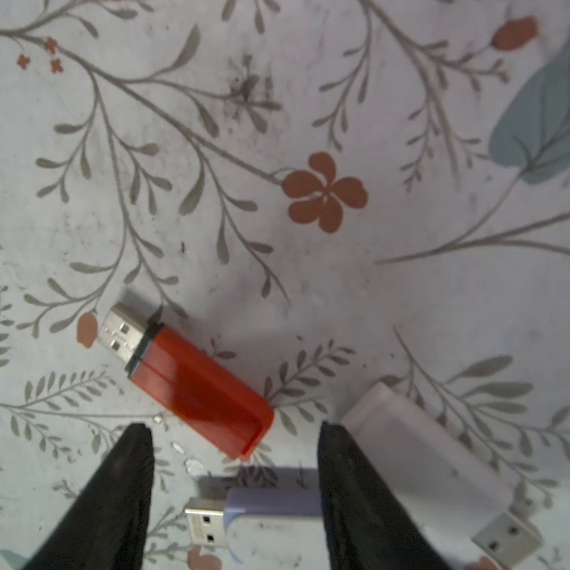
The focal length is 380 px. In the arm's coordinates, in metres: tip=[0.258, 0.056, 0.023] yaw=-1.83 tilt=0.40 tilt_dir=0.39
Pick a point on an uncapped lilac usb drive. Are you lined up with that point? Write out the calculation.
Uncapped lilac usb drive: at (264, 503)
Spot straight below the gripper: (243, 430)
Gap right in the image ≈ 0.005 m
Gap up in the image ≈ -0.020 m
Image right, in the arm's axes = (cos(yaw), sin(yaw)) = (cos(-1.83), sin(-1.83)) = (-0.256, -0.967)
Image up, in the arm's axes = (-sin(yaw), cos(yaw)) = (0.967, -0.256)
Move = gap right * image right + gap up * image up = 0.005 * (-0.256, -0.967) + (-0.020) * (0.967, -0.256) = (-0.021, 0.000) m
Target = tip + move = (0.258, 0.056) + (-0.021, 0.000) = (0.237, 0.056) m
Distance to move = sqrt((-0.021)^2 + 0.000^2) = 0.021 m
Lined up (within 0.02 m)? 0.021 >= 0.02, so no
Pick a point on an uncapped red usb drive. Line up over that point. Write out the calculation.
Uncapped red usb drive: at (195, 387)
Spot straight below the gripper: (243, 430)
Gap right in the image ≈ -0.013 m
Gap up in the image ≈ 0.010 m
Image right, in the arm's axes = (cos(yaw), sin(yaw)) = (cos(-1.83), sin(-1.83)) = (-0.256, -0.967)
Image up, in the arm's axes = (-sin(yaw), cos(yaw)) = (0.967, -0.256)
Move = gap right * image right + gap up * image up = -0.013 * (-0.256, -0.967) + 0.010 * (0.967, -0.256) = (0.013, 0.010) m
Target = tip + move = (0.258, 0.056) + (0.013, 0.010) = (0.271, 0.066) m
Distance to move = sqrt(0.013^2 + 0.010^2) = 0.016 m
Lined up before the move (within 0.02 m)? 0.016 < 0.02, so yes
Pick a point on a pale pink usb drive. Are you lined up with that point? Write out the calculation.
Pale pink usb drive: at (432, 458)
Spot straight below the gripper: (243, 430)
Gap right in the image ≈ 0.046 m
Gap up in the image ≈ 0.003 m
Image right, in the arm's axes = (cos(yaw), sin(yaw)) = (cos(-1.83), sin(-1.83)) = (-0.256, -0.967)
Image up, in the arm's axes = (-sin(yaw), cos(yaw)) = (0.967, -0.256)
Move = gap right * image right + gap up * image up = 0.046 * (-0.256, -0.967) + 0.003 * (0.967, -0.256) = (-0.009, -0.045) m
Target = tip + move = (0.258, 0.056) + (-0.009, -0.045) = (0.249, 0.011) m
Distance to move = sqrt((-0.009)^2 + (-0.045)^2) = 0.046 m
Lined up (within 0.02 m)? 0.046 >= 0.02, so no
